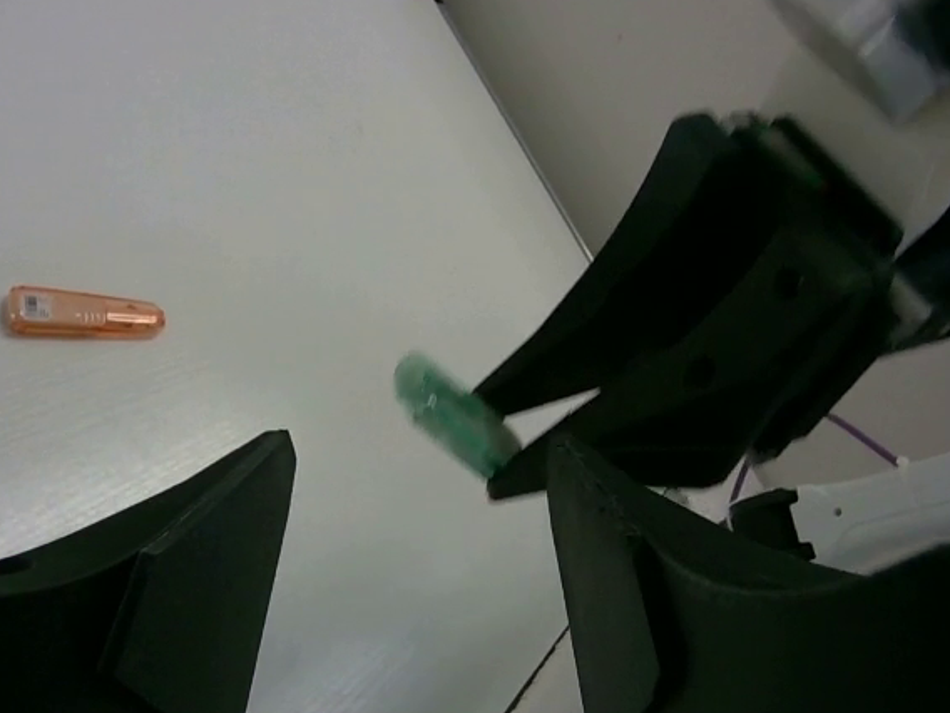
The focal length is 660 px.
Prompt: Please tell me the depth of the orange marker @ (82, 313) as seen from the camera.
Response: Roughly 37.4 centimeters.

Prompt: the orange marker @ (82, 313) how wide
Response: Roughly 2.6 centimeters.

